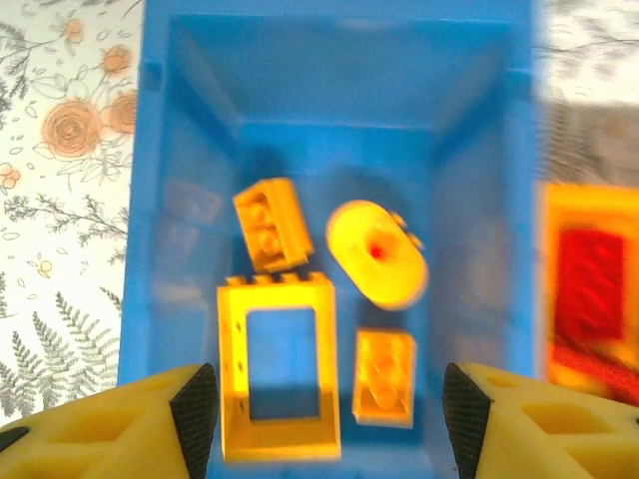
Seen from the camera, the surface at [336, 243] lies at a depth of 21.7 cm.
The estimated distance from the surface at [336, 243] to the surface at [176, 190] is 9.1 cm.
The range from the camera to the surface at [176, 190] is 16.3 cm.
From the lens, the surface at [486, 17] is about 14.5 cm away.
The photo places the surface at [409, 48] at a depth of 16.3 cm.
The distance from the surface at [593, 219] to the surface at [486, 17] is 13.0 cm.
